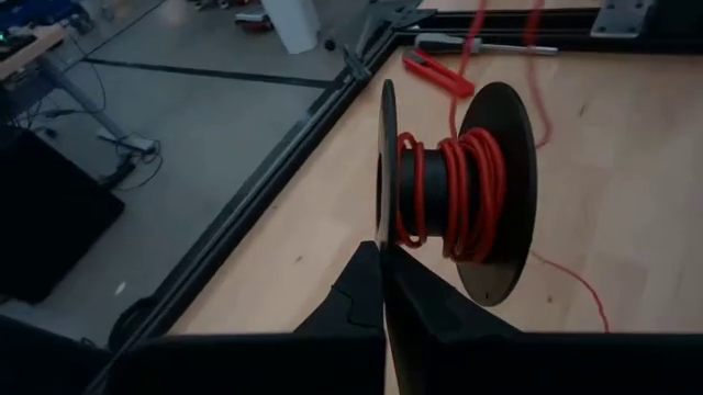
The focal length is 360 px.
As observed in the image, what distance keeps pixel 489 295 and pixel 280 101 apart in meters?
2.177

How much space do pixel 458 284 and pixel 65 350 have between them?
0.908m

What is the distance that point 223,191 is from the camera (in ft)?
5.844

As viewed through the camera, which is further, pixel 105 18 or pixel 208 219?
pixel 105 18

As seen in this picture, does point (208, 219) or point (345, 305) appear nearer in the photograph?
point (345, 305)

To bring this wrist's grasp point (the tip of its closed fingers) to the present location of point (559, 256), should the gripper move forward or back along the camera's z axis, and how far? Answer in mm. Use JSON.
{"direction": "forward", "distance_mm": 201}

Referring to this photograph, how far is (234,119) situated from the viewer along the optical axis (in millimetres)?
2180

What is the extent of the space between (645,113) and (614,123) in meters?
0.032

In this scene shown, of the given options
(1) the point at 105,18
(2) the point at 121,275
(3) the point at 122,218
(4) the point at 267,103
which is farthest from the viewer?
(1) the point at 105,18

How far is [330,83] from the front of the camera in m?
2.104

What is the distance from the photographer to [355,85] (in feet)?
1.779

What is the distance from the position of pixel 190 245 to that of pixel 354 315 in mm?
1730

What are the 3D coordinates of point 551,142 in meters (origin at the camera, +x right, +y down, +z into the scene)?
(0.217, -0.064, 0.388)

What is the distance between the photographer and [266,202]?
45.3cm

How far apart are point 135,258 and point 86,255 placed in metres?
0.355

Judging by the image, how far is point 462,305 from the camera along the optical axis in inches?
2.65

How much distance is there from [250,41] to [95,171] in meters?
1.501

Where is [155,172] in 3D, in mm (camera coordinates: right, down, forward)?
(-1165, -163, 2074)

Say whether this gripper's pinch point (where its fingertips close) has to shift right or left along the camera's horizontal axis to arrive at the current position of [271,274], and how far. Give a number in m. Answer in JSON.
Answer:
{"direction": "left", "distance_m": 0.100}

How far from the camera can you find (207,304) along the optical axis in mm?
392

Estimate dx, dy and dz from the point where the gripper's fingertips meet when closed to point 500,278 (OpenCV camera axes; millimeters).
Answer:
(34, 4, -4)

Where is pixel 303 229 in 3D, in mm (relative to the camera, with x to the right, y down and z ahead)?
(-59, 34, 417)

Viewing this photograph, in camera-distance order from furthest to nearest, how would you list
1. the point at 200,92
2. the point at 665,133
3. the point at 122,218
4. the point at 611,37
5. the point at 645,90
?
the point at 200,92
the point at 122,218
the point at 611,37
the point at 645,90
the point at 665,133

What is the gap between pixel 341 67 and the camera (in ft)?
7.160

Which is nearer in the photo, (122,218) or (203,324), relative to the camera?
(203,324)

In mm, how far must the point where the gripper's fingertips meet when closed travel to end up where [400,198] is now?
21

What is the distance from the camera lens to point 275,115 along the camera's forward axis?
2060 mm
